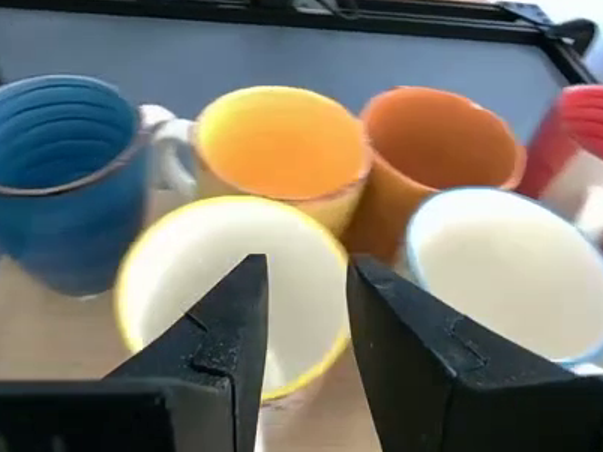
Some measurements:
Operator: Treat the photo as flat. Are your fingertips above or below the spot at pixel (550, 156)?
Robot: Below
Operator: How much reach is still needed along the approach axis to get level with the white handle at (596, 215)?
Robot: 13.1cm
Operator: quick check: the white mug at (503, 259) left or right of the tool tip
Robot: Right
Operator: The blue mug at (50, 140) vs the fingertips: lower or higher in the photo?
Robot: Higher
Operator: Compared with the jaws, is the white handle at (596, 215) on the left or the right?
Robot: Right
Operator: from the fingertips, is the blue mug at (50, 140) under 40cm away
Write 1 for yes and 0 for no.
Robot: 1
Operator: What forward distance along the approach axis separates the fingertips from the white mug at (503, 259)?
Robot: 9.5cm
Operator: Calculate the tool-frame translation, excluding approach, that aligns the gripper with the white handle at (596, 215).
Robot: 15.4cm right; 4.0cm down
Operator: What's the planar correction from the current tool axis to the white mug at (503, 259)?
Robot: 9.1cm right; 4.6cm down
